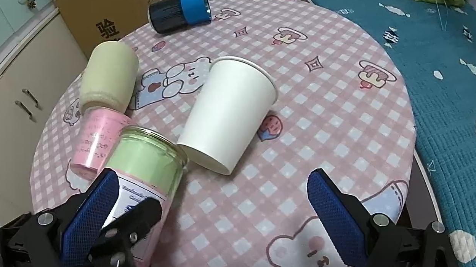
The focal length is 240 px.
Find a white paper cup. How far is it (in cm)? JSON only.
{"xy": [238, 93], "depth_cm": 19.1}
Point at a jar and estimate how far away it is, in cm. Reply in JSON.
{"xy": [149, 166], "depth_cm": 16.7}
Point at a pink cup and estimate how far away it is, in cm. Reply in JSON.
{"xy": [102, 126], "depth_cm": 21.6}
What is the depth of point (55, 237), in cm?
6.0
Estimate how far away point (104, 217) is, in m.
0.092
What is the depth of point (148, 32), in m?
0.481
